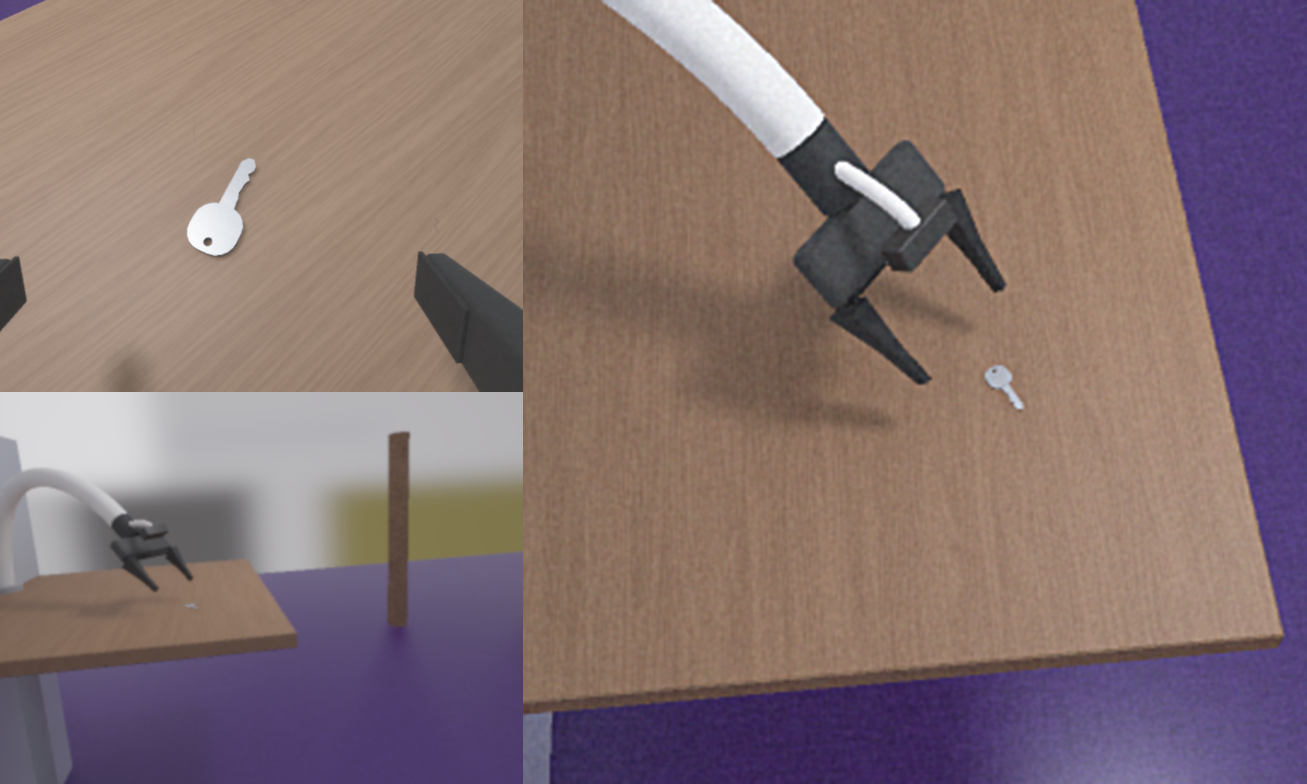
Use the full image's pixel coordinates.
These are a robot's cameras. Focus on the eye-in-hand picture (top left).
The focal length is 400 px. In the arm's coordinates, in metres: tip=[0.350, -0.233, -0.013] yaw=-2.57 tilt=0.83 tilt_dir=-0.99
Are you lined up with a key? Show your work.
Key: pixel (221, 217)
Where the gripper would land if it went straight down: (232, 313)
Gap right in the image ~ -0.005 m
Gap up in the image ~ 0.038 m
Image right, in the arm's axes = (cos(yaw), sin(yaw)) = (cos(-2.57), sin(-2.57)) = (-0.841, -0.541)
Image up, in the arm's axes = (-sin(yaw), cos(yaw)) = (0.541, -0.841)
Move = gap right * image right + gap up * image up = -0.005 * (-0.841, -0.541) + 0.038 * (0.541, -0.841) = (0.025, -0.029) m
Goal = tip + move = (0.350, -0.233) + (0.025, -0.029) = (0.375, -0.262) m
Distance to move = sqrt(0.025**2 + (-0.029)**2) = 0.038 m
Lined up (within 0.02 m)? 0.038 >= 0.02, so no
